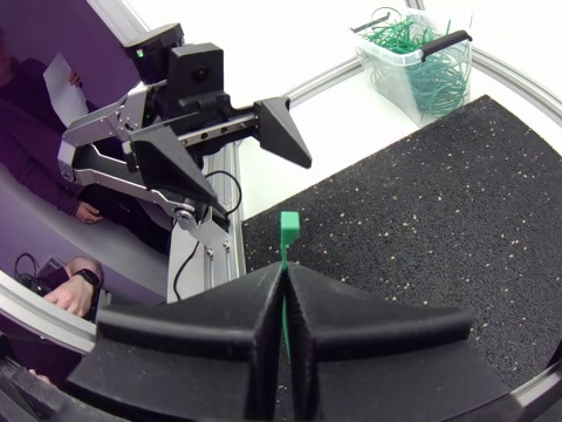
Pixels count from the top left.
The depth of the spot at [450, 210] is 33 centimeters.
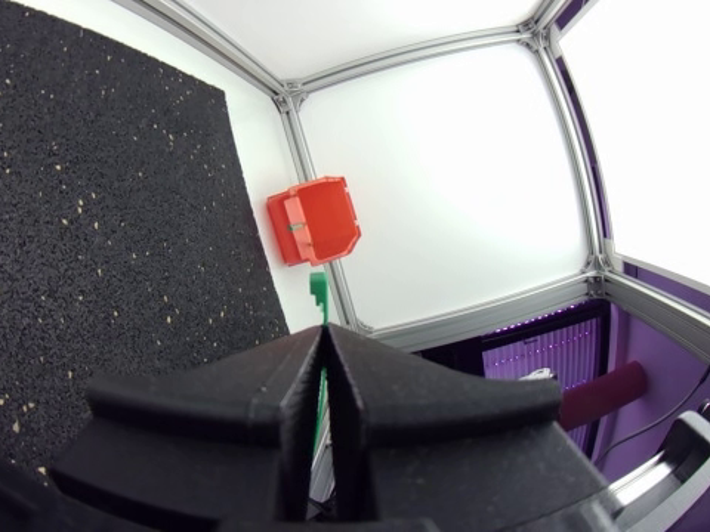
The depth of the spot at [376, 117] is 82 centimeters.
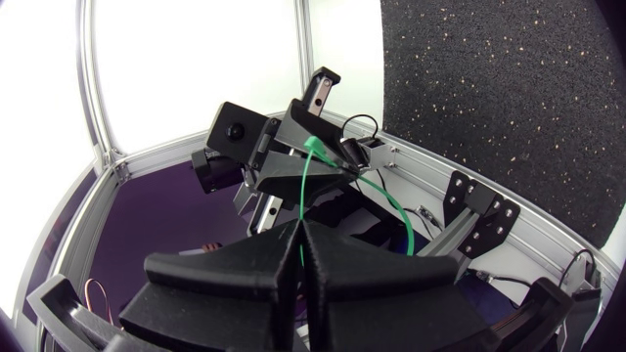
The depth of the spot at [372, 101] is 55 centimeters.
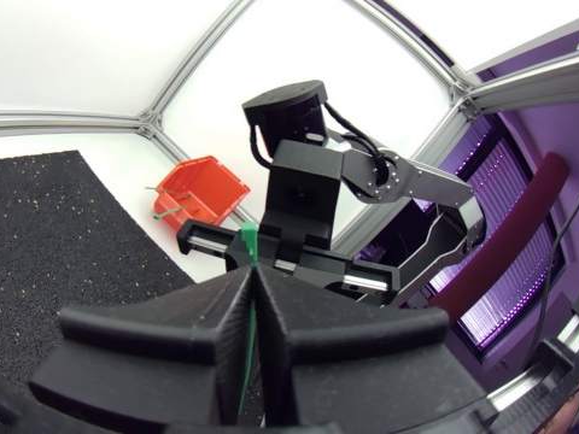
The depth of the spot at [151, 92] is 70 centimeters.
